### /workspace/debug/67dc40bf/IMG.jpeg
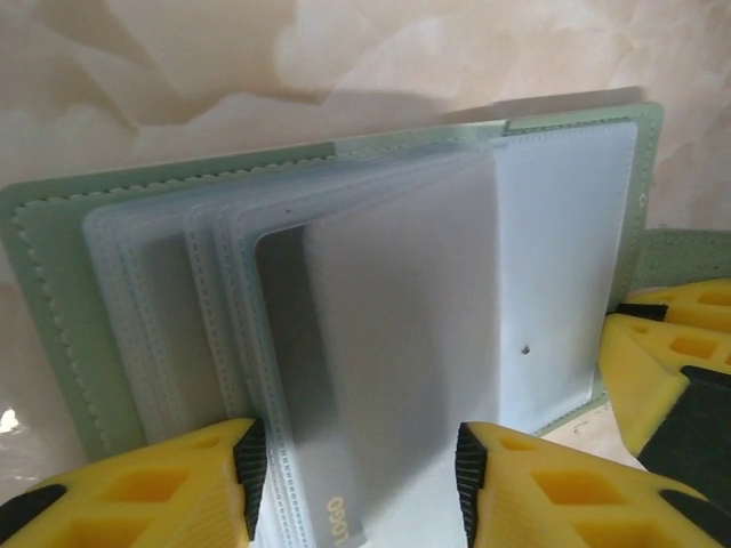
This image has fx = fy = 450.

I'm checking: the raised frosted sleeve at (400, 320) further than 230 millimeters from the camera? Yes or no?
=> No
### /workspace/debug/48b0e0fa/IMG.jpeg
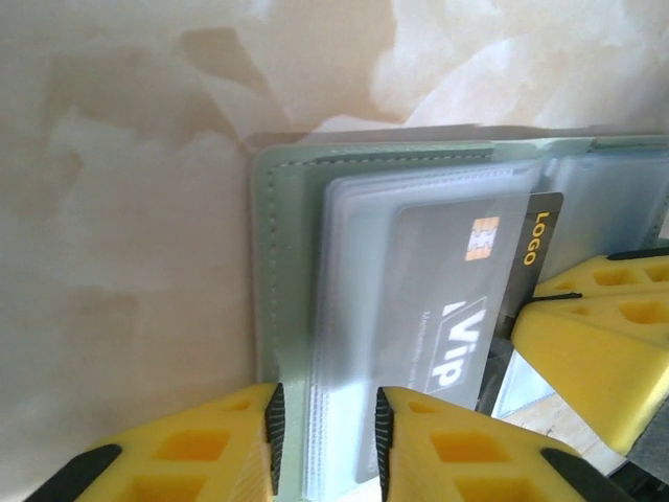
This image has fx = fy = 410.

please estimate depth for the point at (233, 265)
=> 82 millimeters
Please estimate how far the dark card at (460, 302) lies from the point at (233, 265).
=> 59 millimeters
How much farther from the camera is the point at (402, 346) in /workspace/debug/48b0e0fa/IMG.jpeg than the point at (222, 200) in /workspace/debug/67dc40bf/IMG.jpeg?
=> 24 millimeters
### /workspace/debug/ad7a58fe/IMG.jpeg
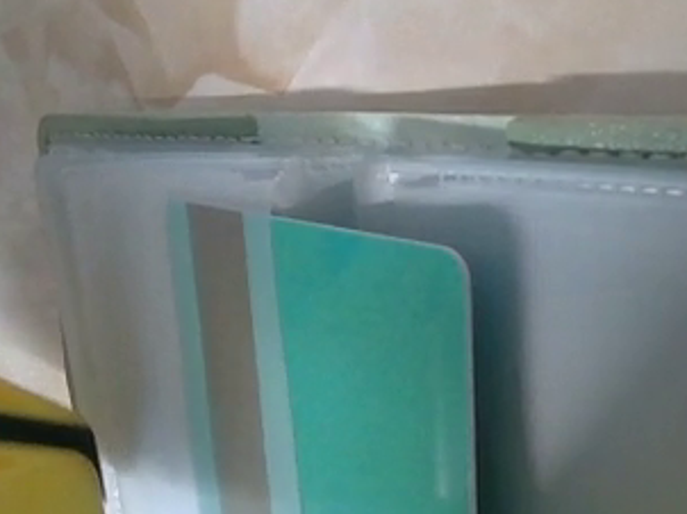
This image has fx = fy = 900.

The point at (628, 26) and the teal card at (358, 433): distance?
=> 52 millimeters
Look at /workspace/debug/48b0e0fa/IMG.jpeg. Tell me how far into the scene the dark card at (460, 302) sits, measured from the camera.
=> 106 millimeters
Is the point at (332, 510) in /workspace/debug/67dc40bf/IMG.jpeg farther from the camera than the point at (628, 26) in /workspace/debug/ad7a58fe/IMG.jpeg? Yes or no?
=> Yes
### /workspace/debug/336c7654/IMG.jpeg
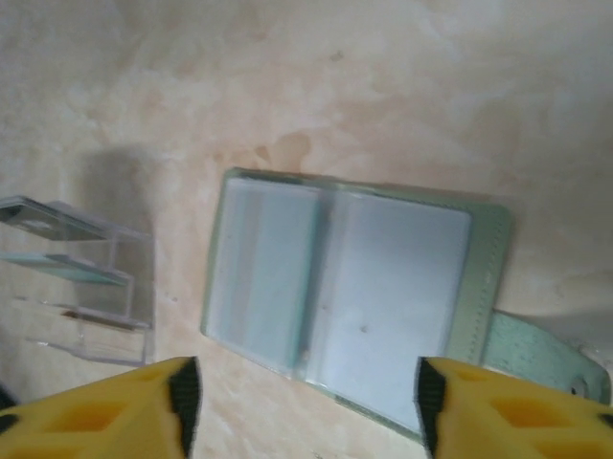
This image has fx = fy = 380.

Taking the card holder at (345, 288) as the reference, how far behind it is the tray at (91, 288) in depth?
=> 143 millimeters
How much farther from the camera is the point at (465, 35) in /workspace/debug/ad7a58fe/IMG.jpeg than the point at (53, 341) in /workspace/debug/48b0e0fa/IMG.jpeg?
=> 21 millimeters
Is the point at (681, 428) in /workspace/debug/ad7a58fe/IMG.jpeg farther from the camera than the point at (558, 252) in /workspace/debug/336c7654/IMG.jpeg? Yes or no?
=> No
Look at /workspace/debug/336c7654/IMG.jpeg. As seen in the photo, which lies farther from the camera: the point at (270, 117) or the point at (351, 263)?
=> The point at (270, 117)
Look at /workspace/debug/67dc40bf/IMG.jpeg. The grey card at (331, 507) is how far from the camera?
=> 105 millimeters
